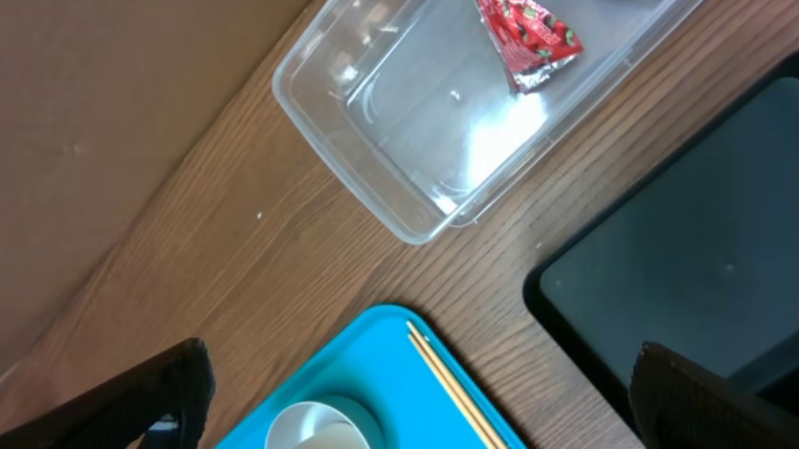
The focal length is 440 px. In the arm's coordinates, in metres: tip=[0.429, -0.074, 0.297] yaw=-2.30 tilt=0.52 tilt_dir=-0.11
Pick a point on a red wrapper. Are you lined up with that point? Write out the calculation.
Red wrapper: pixel (536, 42)
Going straight down, the gripper lands at: (531, 237)
Error right in the image ≈ 0.006 m
Error up in the image ≈ 0.163 m
Image right, in the arm's axes = (cos(yaw), sin(yaw)) = (cos(-2.30), sin(-2.30)) = (-0.666, -0.746)
Image up, in the arm's axes = (-sin(yaw), cos(yaw)) = (0.746, -0.666)
Move = error right × image right + error up × image up = 0.006 × (-0.666, -0.746) + 0.163 × (0.746, -0.666) = (0.118, -0.113) m
Goal = tip + move = (0.429, -0.074) + (0.118, -0.113) = (0.547, -0.187) m
Length of the move = √(0.118² + (-0.113)²) = 0.163 m
Lined up (within 0.02 m)? 0.163 ≥ 0.02, so no
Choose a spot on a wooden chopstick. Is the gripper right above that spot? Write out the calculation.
Wooden chopstick: pixel (464, 402)
Going straight down, the gripper lands at: (531, 237)
Error right in the image ≈ -0.057 m
Error up in the image ≈ -0.152 m
Image right, in the arm's axes = (cos(yaw), sin(yaw)) = (cos(-2.30), sin(-2.30)) = (-0.666, -0.746)
Image up, in the arm's axes = (-sin(yaw), cos(yaw)) = (0.746, -0.666)
Move = error right × image right + error up × image up = -0.057 × (-0.666, -0.746) + (-0.152) × (0.746, -0.666) = (-0.075, 0.144) m
Goal = tip + move = (0.429, -0.074) + (-0.075, 0.144) = (0.354, 0.070) m
Length of the move = √((-0.075)² + 0.144²) = 0.162 m
Lined up (within 0.02 m)? 0.162 ≥ 0.02, so no
